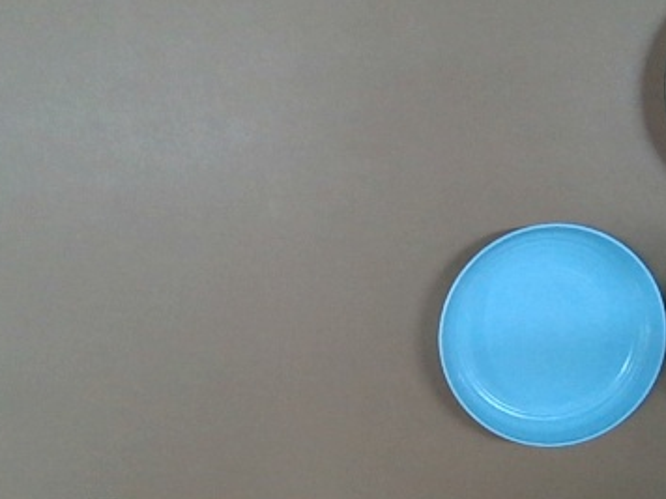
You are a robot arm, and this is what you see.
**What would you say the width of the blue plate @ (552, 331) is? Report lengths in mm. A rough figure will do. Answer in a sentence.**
For the blue plate @ (552, 331), the width is 195 millimetres.

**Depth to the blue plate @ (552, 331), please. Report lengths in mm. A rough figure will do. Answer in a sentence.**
The depth at the blue plate @ (552, 331) is 644 millimetres.

